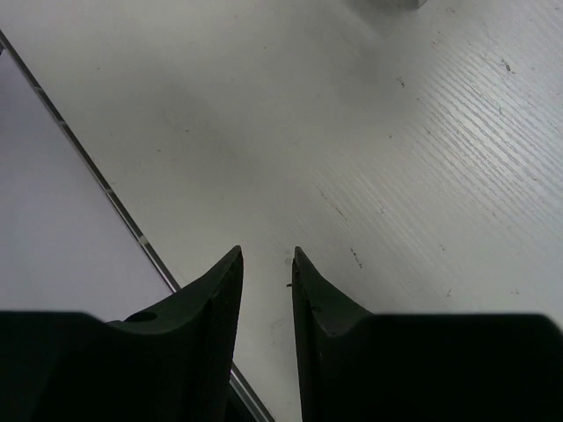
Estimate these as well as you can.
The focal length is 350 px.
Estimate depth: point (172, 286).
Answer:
Approximately 0.316 m
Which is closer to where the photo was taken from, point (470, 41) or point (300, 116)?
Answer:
Point (470, 41)
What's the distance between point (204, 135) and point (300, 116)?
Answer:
Approximately 0.086 m
